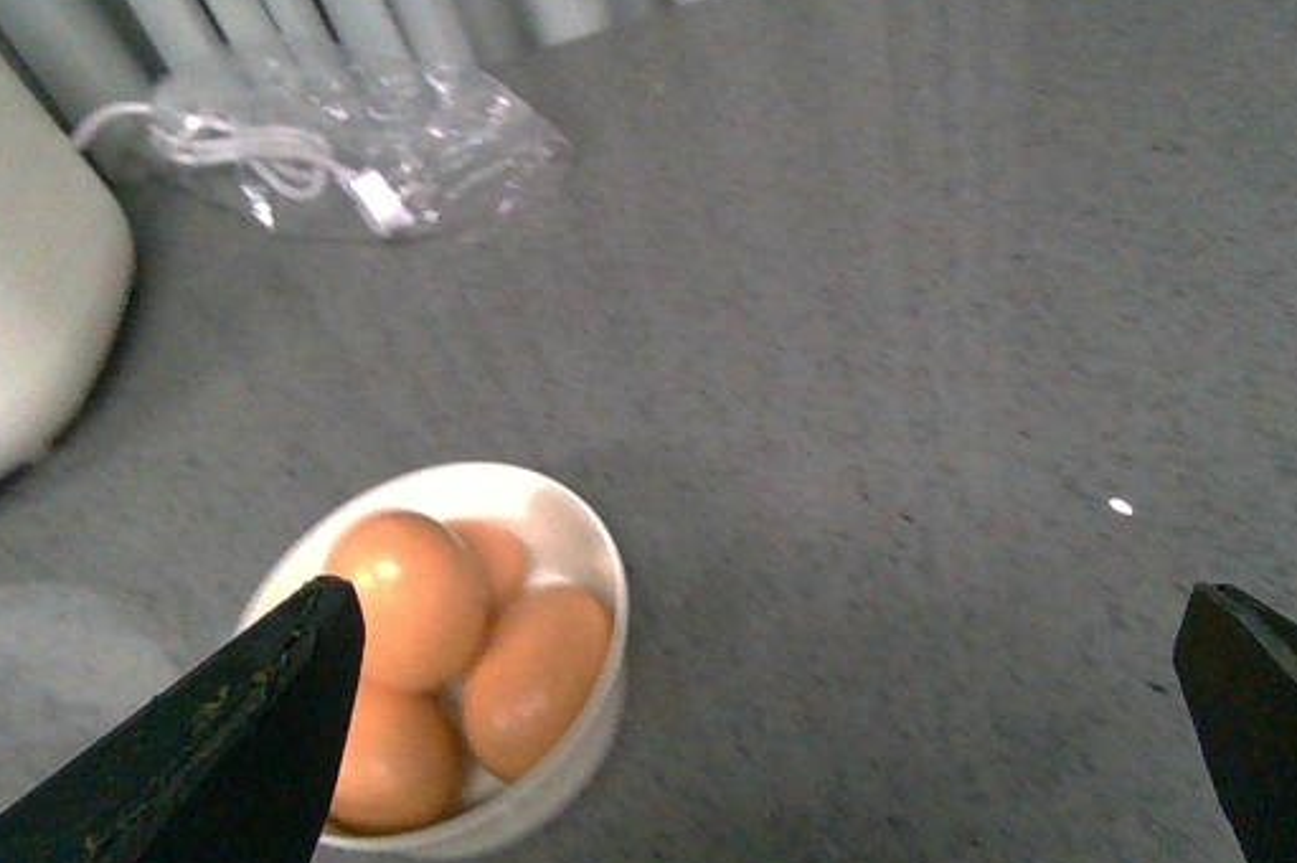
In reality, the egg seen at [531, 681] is 0.03 meters wide.
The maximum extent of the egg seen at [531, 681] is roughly 0.05 meters.
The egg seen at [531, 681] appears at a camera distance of 0.27 meters.
